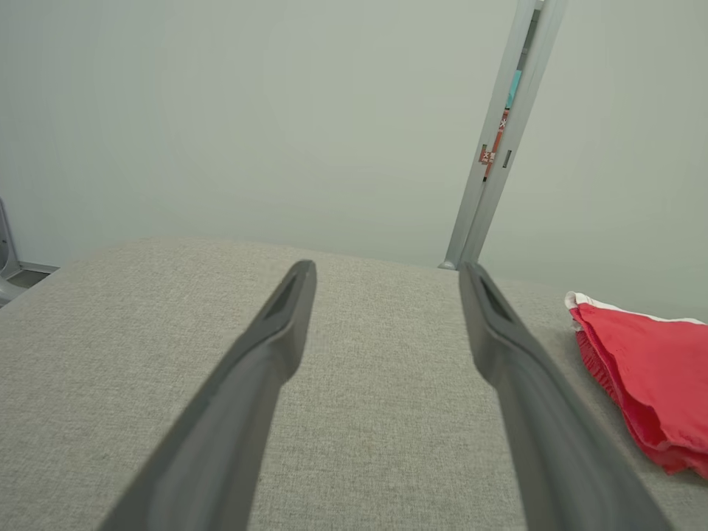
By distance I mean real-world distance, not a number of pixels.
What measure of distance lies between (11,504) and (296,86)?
64.9 centimetres

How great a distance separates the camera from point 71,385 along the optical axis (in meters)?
0.25

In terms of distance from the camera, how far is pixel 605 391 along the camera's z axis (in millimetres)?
293

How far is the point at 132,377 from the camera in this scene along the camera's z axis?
10.30 inches

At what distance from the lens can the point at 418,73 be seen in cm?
62.4

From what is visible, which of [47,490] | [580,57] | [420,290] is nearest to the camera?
[47,490]

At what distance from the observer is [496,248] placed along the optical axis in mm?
774

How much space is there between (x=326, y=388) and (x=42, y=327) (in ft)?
0.79

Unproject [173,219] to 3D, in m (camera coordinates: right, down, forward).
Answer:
(-0.383, -0.099, 0.784)

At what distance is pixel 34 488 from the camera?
0.634 ft

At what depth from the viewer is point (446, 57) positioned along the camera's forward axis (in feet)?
2.00

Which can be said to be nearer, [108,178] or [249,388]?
[249,388]

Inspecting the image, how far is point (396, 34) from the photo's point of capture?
599 mm

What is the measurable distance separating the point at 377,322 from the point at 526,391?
27.7 cm

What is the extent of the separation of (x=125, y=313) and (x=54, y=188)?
2.140 feet

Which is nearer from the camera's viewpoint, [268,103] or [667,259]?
[268,103]

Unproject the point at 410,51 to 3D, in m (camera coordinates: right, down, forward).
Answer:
(0.099, -0.376, 0.609)

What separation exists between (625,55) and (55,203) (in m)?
1.16

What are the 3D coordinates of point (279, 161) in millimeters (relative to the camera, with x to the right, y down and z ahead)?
(-146, -206, 713)

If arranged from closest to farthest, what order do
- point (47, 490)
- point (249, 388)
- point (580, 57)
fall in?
point (249, 388) < point (47, 490) < point (580, 57)

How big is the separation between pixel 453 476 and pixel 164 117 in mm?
750

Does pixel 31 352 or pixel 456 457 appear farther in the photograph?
pixel 31 352

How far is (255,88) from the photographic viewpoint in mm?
654
